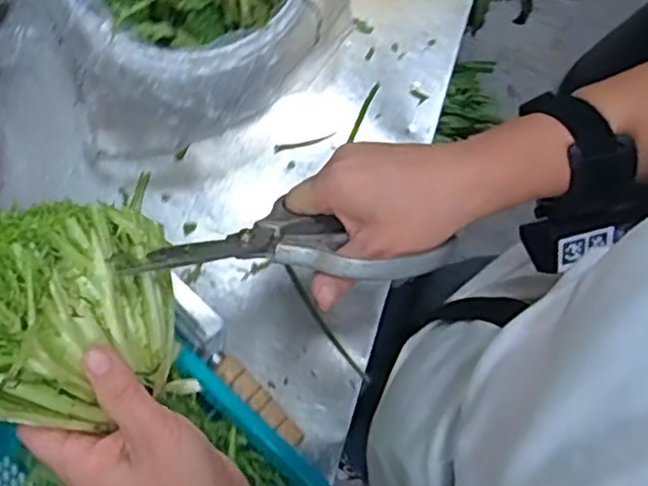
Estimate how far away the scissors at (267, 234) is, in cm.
39.3
